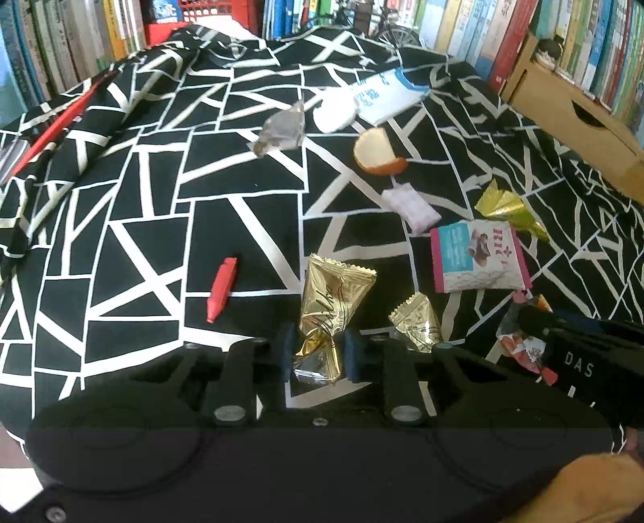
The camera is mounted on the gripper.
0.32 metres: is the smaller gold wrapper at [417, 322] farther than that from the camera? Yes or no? No
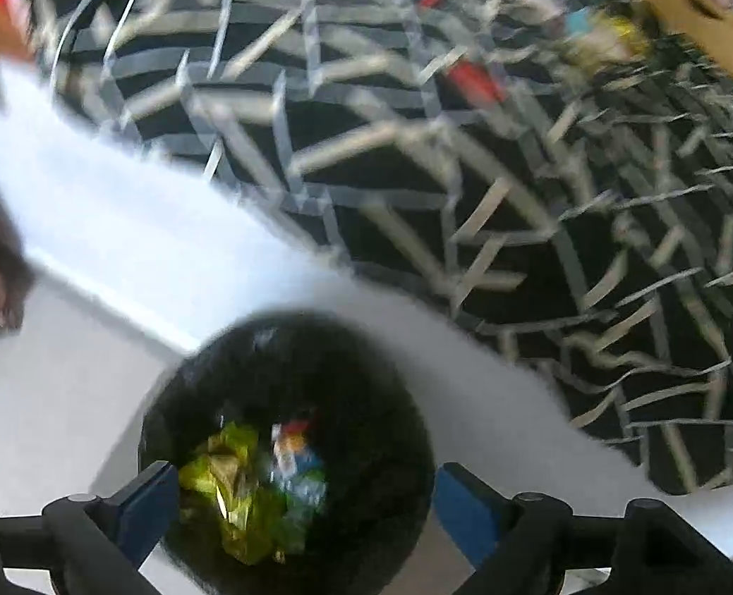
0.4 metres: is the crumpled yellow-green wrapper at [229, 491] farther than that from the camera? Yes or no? Yes
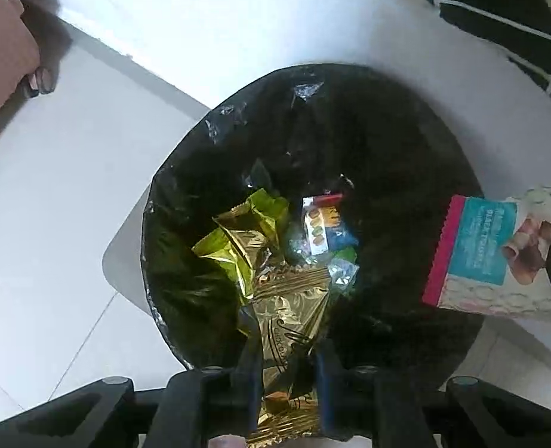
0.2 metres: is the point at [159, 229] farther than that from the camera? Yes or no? Yes
